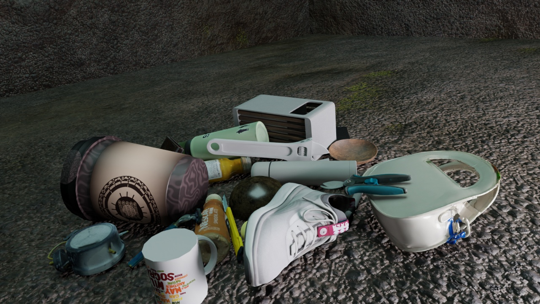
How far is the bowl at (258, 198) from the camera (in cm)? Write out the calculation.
Edge pixels: (234, 217), (278, 181)
Actual size across the line of sight: about 11.3 cm
Apparent size = sqrt((278 - 234)^2 + (217 - 181)^2) = 57 px
Focal length: about 390 px
Depth = focal length * actual size / apparent size = 390 * 11.3 / 57 = 77.3 cm
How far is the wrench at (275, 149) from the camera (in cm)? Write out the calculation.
Edge pixels: (207, 149), (327, 149)
Actual size across the line of sight: about 26.8 cm
Apparent size = 327 - 207 = 120 px
Depth = focal length * actual size / apparent size = 390 * 26.8 / 120 = 87.1 cm
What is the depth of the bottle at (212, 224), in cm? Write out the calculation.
Edge pixels: (207, 196), (220, 262)
Actual size across the line of sight: about 11.7 cm
Apparent size = sqrt((220 - 207)^2 + (262 - 196)^2) = 67 px
Depth = focal length * actual size / apparent size = 390 * 11.7 / 67 = 68.1 cm
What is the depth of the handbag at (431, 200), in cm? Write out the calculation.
Edge pixels: (362, 174), (500, 175)
Actual size across the line of sight: about 22.8 cm
Apparent size = sqrt((500 - 362)^2 + (175 - 174)^2) = 138 px
Depth = focal length * actual size / apparent size = 390 * 22.8 / 138 = 64.4 cm
